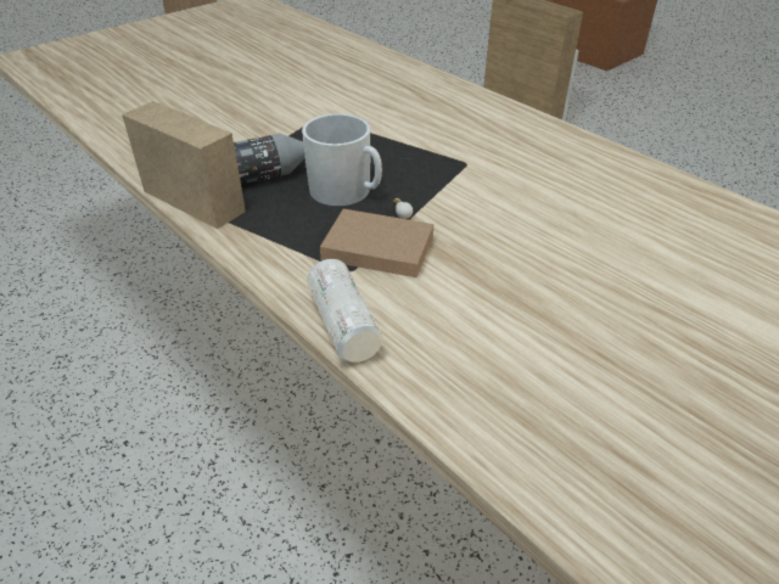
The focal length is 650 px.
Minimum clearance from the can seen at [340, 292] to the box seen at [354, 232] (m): 0.041 meters
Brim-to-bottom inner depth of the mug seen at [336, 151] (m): 0.096 meters
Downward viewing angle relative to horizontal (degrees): 41°
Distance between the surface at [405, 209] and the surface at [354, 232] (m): 0.094 meters
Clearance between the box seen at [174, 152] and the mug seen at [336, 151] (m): 0.101 meters
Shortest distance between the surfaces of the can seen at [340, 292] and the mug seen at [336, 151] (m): 0.184 meters
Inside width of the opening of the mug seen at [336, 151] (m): 0.089 meters
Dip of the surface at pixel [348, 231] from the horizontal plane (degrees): 0°
